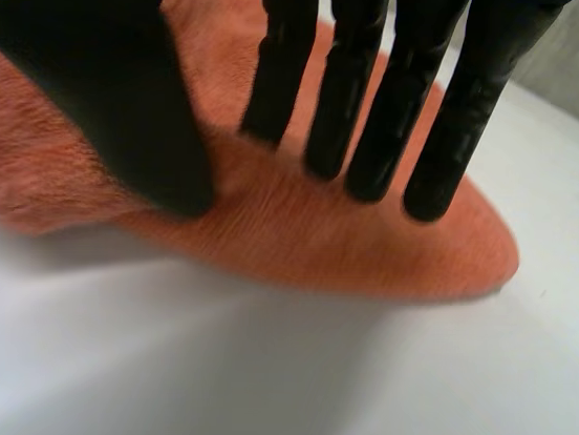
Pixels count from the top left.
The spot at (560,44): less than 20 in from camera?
no
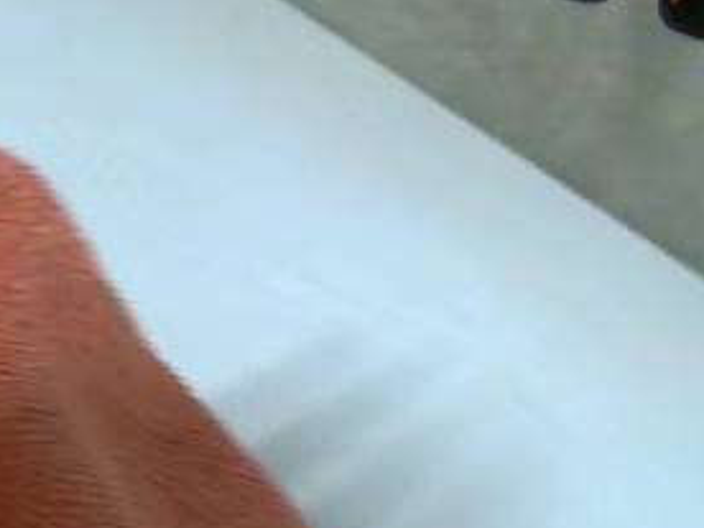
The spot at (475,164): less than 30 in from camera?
yes
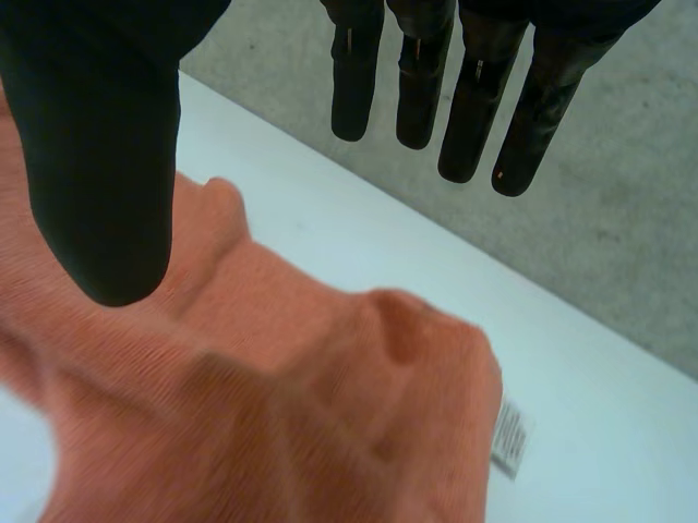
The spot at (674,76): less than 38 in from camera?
yes
